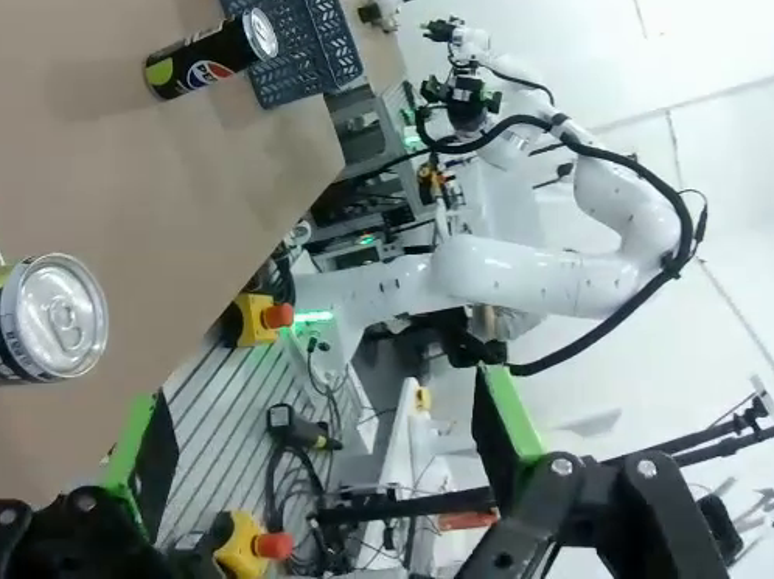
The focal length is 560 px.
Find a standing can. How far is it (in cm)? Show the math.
Location: (207, 59)
Edges: (145, 83), (272, 29)
Apparent span = √((272 - 145)² + (83 - 29)²) = 138 px
Real span ≈ 15.0 cm
Distance = focal length × real span / apparent span = 560 × 15.0 / 138 = 60.9 cm
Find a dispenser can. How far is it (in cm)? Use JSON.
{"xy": [3, 323], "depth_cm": 20.4}
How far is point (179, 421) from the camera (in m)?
0.699
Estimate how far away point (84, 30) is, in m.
0.494
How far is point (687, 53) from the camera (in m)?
2.921
